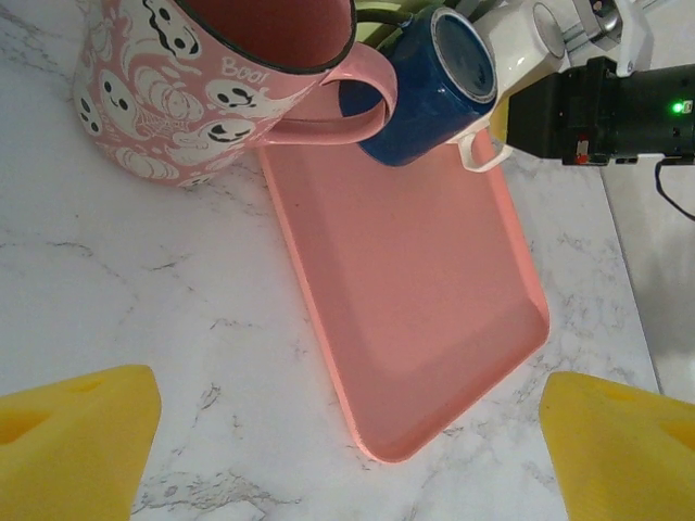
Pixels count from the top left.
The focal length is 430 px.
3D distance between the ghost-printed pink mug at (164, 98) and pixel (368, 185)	185 millimetres
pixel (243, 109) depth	160 millimetres
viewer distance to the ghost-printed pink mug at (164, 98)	157 millimetres
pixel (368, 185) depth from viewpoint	321 millimetres
